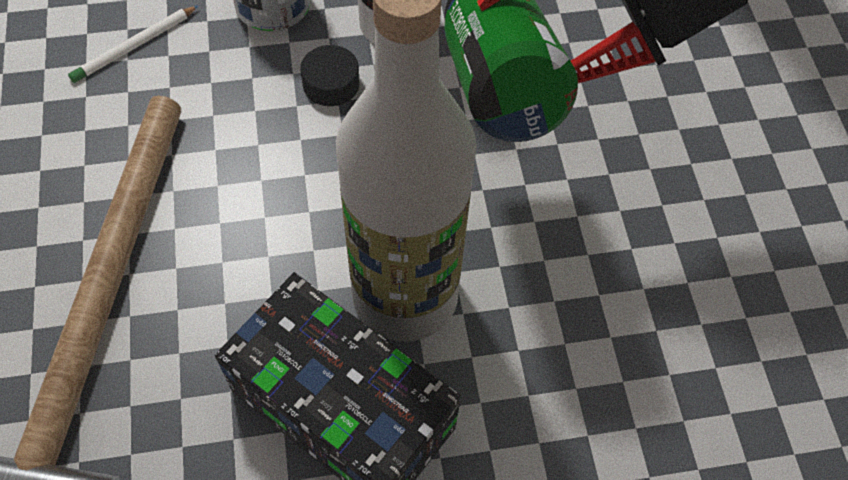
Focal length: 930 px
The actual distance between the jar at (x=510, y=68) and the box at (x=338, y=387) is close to 21.3 cm.
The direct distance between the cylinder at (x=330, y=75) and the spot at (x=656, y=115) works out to 26.2 cm.
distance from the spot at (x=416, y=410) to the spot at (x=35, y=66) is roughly 44.5 cm
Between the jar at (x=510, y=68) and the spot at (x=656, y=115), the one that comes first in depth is the jar at (x=510, y=68).
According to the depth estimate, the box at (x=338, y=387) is 55.6 cm from the camera.
